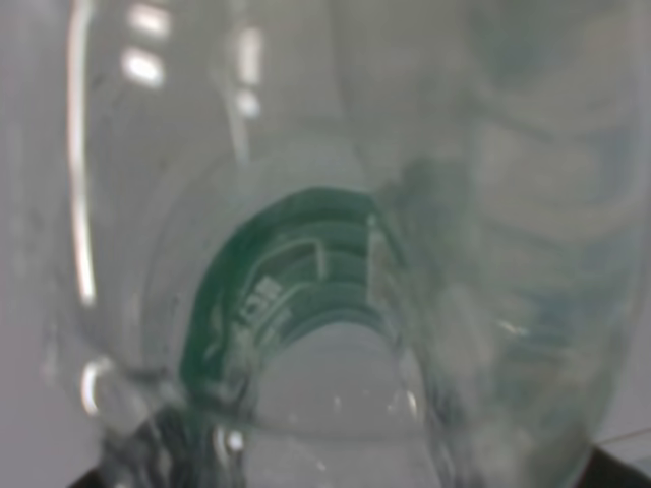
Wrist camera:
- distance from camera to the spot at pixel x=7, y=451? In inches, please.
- 13.4 inches
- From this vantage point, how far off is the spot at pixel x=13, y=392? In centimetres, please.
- 34.2 centimetres
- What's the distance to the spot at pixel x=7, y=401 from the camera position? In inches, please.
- 13.4 inches
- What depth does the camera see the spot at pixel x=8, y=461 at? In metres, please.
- 0.340 metres
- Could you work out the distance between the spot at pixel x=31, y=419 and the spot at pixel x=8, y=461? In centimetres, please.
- 2.6 centimetres
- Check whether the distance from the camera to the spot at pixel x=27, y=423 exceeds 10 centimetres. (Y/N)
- Y
